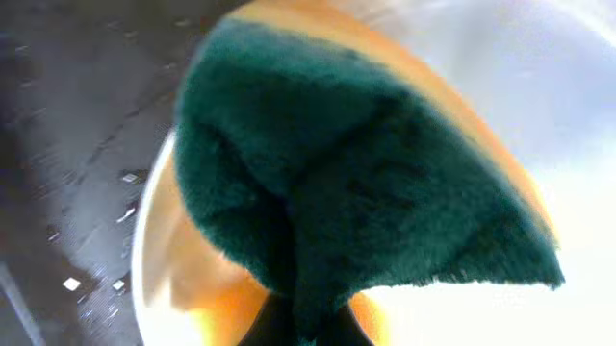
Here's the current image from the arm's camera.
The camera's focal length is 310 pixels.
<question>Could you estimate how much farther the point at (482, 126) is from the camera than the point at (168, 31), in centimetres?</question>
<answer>2.4cm</answer>
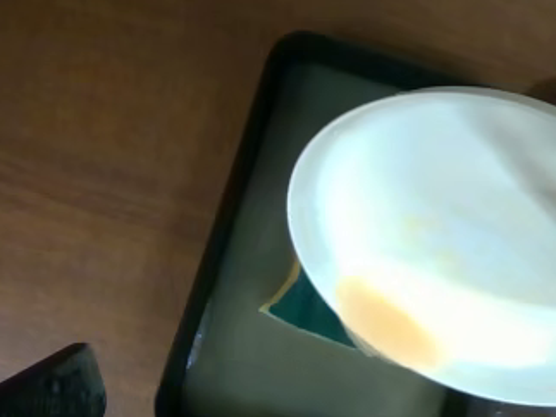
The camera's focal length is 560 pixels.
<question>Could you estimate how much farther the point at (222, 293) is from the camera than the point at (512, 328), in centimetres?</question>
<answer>14.2cm</answer>
